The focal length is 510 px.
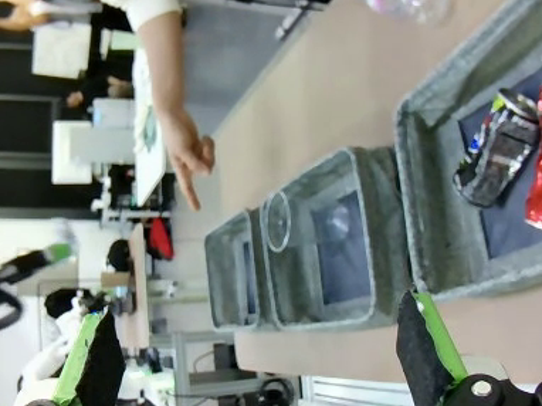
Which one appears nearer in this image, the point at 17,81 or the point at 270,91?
the point at 270,91

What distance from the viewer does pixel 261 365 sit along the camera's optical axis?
1.089 m

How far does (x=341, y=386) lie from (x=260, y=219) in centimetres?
41.9

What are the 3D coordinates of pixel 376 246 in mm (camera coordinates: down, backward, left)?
(51, -606, -125)

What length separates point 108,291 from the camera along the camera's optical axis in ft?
8.290

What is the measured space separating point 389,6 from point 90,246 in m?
6.288

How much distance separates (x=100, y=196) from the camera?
6209 mm

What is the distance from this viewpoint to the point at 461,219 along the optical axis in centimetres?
54.9

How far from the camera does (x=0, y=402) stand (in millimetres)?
5175

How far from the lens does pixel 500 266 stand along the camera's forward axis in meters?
0.495

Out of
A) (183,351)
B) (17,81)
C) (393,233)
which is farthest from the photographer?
(17,81)

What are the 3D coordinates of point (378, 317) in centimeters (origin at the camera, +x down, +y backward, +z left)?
(13.6, -60.5, -12.8)

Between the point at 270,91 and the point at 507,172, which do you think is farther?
the point at 270,91

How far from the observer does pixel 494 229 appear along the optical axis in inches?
20.00

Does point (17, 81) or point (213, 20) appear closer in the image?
point (213, 20)

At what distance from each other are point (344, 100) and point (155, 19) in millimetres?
368

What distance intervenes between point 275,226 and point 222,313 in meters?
0.360

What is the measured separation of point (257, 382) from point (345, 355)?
6.317 feet

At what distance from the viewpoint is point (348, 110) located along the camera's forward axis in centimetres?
78.1

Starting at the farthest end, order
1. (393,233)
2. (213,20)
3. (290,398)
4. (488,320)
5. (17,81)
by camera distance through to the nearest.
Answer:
(17,81)
(213,20)
(290,398)
(393,233)
(488,320)

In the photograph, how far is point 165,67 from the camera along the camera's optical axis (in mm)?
867

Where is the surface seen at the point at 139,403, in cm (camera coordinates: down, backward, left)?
(105.6, -253.7, 67.2)

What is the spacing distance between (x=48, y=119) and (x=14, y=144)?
0.565m
